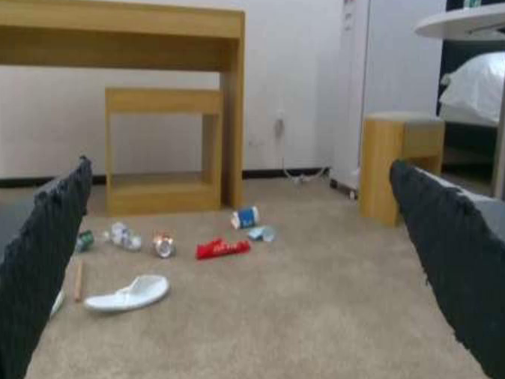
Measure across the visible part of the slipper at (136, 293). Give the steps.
Physical size ~ 22.9 cm
Edges: (95, 310), (167, 281)
Apparent size = sqrt((167 - 95)**2 + (310 - 281)**2) = 78 px
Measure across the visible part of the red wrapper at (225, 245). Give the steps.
Physical size ~ 21.4 cm
Edges: (196, 251), (248, 242)
Apparent size = sqrt((248 - 196)**2 + (251 - 242)**2) = 53 px
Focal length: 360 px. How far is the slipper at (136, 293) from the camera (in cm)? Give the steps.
Distance = focal length * physical size / apparent size = 360 * 22.9 / 78 = 105.7 cm
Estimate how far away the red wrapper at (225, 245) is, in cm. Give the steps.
Distance = focal length * physical size / apparent size = 360 * 21.4 / 53 = 145.4 cm
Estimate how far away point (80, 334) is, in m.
0.94
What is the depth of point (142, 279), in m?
1.12
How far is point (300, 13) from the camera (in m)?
2.51
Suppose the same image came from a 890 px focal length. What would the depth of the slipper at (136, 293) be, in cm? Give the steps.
Distance = focal length * physical size / apparent size = 890 * 22.9 / 78 = 261.3 cm
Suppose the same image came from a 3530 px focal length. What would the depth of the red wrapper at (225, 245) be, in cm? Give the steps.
Distance = focal length * physical size / apparent size = 3530 * 21.4 / 53 = 1425.3 cm
